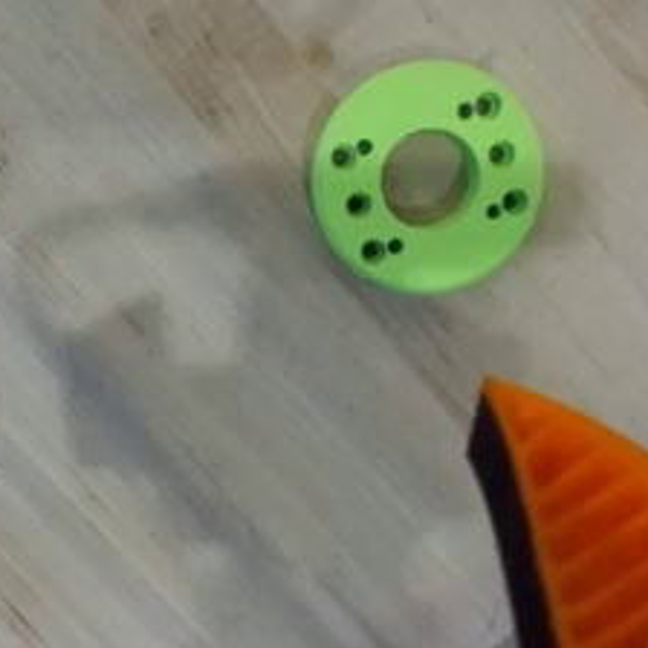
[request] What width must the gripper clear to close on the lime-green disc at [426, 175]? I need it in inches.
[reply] approx. 3.5 inches
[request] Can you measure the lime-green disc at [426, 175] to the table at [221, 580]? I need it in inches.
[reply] approx. 7.6 inches
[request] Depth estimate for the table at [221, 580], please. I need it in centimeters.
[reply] approx. 46.7 centimeters
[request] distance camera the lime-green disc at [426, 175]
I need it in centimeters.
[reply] approx. 43.2 centimeters
